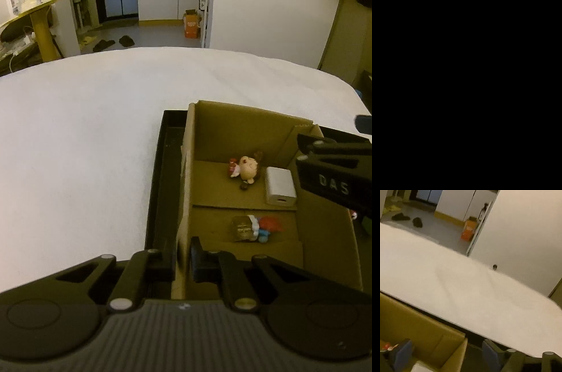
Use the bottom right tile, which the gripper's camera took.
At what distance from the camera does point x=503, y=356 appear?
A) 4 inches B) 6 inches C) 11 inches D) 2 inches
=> A) 4 inches
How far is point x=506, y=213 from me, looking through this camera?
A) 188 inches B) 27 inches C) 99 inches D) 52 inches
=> D) 52 inches
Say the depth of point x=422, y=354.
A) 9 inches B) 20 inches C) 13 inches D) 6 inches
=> A) 9 inches
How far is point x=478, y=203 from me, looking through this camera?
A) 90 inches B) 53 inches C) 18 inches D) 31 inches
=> A) 90 inches
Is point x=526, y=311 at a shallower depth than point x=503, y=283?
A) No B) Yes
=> B) Yes
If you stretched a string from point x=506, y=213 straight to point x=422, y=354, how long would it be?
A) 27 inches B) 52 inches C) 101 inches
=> B) 52 inches
